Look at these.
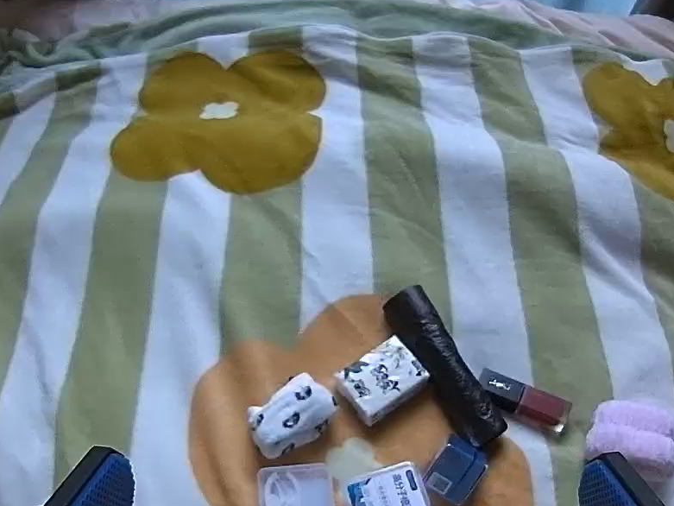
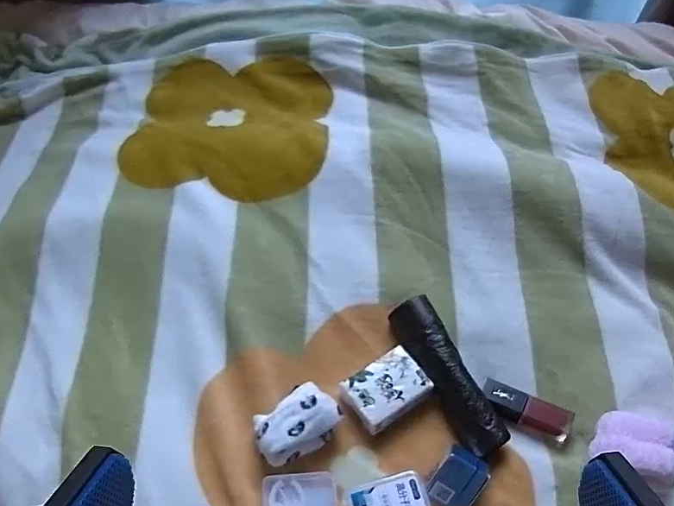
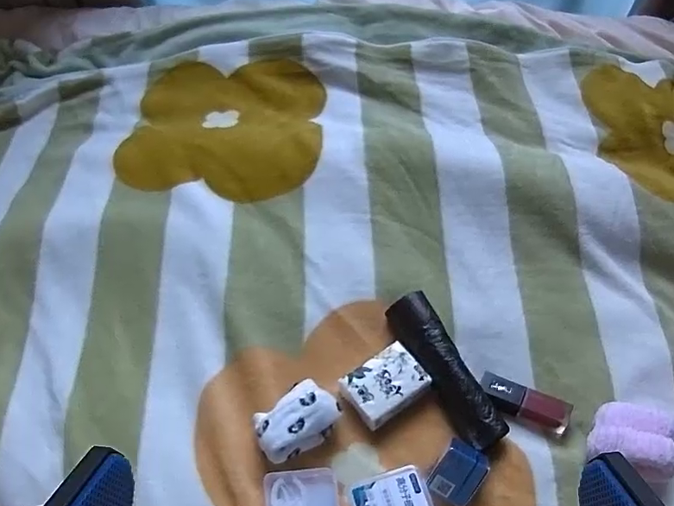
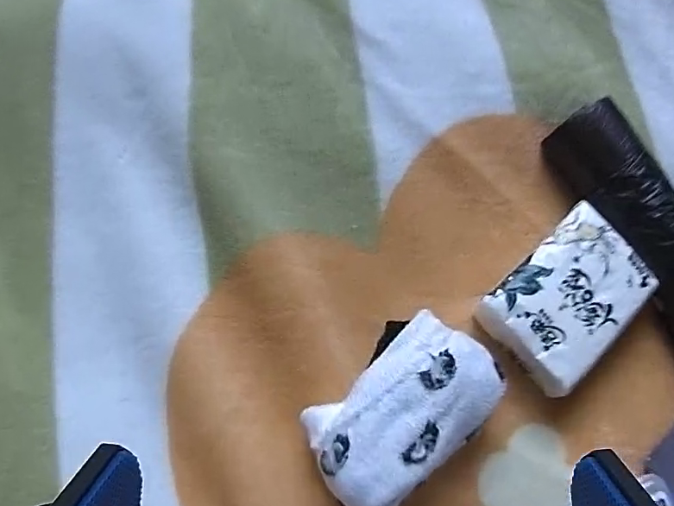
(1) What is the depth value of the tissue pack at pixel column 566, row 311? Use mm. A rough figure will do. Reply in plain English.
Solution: The depth is 182 mm.
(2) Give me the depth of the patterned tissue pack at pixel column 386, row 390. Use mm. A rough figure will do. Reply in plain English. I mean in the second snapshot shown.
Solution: Its depth is about 422 mm.
